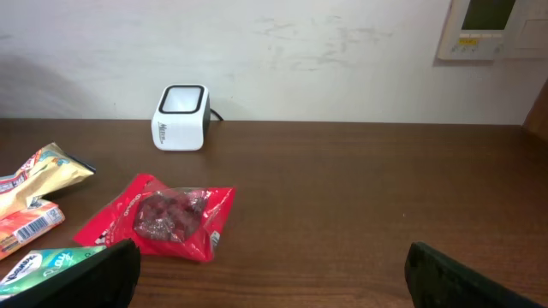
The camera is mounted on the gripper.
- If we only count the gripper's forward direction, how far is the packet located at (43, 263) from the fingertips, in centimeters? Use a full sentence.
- The along-axis distance from the fingertips to the packet located at (43, 263) works out to 11.6 cm.
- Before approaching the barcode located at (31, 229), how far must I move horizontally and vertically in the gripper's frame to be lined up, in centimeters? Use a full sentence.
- To center the barcode located at (31, 229) on the tool axis, the gripper moves 26.8 cm to the left and 13.3 cm down.
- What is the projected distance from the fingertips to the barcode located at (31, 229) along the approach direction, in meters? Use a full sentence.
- The axial distance from the jaws to the barcode located at (31, 229) is 0.169 m.
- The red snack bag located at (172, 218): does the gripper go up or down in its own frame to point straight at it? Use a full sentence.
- For pointing at the red snack bag located at (172, 218), the required vertical shift in the tool frame is down.
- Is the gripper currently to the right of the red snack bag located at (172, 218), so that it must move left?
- yep
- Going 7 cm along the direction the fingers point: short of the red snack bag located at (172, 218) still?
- yep
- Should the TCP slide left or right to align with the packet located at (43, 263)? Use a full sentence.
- The lateral correction needed for the packet located at (43, 263) is to the left.
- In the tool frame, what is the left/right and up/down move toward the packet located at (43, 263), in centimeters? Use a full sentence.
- The sideways and vertical offset from the gripper's axis to the packet located at (43, 263) is 21.3 cm to the left and 12.9 cm down.
